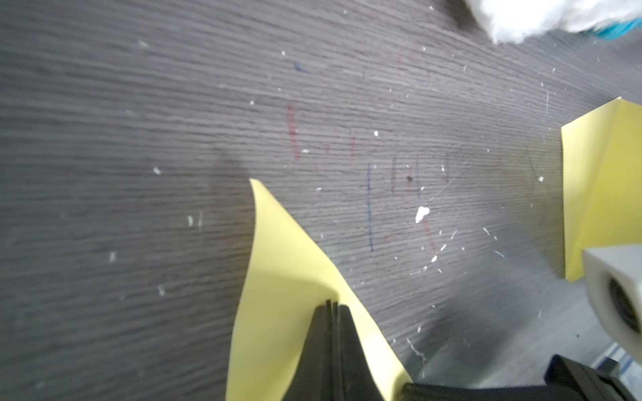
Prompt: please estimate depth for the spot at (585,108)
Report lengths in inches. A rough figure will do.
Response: 8 in

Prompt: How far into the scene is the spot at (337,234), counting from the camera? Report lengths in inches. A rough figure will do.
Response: 4 in

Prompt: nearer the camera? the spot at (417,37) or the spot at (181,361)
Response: the spot at (181,361)

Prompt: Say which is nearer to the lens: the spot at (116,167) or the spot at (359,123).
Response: the spot at (116,167)

